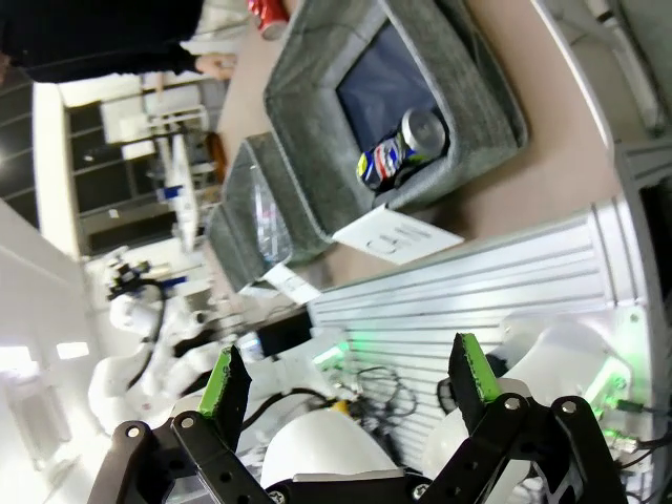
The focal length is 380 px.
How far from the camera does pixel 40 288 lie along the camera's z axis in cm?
331.1

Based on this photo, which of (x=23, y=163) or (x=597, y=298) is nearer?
(x=597, y=298)

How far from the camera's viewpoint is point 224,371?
12.9 cm

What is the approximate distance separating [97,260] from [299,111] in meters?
6.223

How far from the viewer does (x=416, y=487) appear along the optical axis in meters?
0.077

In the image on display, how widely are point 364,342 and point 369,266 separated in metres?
0.421

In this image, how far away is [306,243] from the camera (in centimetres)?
60.6

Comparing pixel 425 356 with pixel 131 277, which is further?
pixel 131 277

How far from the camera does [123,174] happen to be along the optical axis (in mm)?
5718

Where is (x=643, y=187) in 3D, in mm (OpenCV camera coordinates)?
(225, -52, 213)

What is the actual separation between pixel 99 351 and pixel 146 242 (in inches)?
76.18

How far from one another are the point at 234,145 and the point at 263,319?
1321mm

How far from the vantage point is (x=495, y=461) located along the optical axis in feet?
0.247

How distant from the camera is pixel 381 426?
3.242ft

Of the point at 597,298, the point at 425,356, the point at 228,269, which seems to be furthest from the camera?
the point at 228,269

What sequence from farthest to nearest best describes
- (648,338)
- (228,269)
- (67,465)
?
(67,465) > (228,269) > (648,338)

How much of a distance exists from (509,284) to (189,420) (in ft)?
1.107

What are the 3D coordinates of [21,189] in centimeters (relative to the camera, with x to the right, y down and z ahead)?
(-505.9, -110.9, 456.0)

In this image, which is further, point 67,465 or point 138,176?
point 138,176

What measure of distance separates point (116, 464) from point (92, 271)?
654.5cm

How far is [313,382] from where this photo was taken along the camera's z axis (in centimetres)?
106.2

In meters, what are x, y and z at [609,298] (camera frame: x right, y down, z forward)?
(0.211, 0.031, 0.242)

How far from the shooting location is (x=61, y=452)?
2.318m
